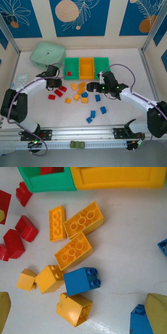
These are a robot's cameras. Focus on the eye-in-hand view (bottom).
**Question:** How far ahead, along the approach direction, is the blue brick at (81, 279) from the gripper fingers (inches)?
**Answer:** 3

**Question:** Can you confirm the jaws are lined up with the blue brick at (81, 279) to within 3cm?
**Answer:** No

